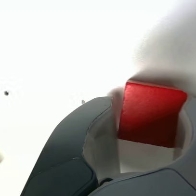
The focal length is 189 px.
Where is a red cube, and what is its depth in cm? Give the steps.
Pixel: (151, 113)
Opposite edges: (146, 143), (157, 85)
Apparent size = sqrt((157 - 146)^2 + (143 - 85)^2) = 59 px
Physical size ≈ 3.8 cm
Depth = focal length * physical size / apparent size = 189 * 3.8 / 59 = 12.2 cm
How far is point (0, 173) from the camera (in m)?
0.20
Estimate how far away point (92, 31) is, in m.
0.15
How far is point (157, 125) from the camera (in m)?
0.12
